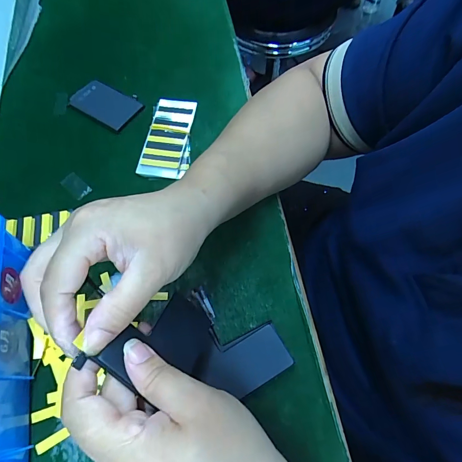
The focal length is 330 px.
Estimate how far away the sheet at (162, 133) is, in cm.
36.6
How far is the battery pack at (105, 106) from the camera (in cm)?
38.6
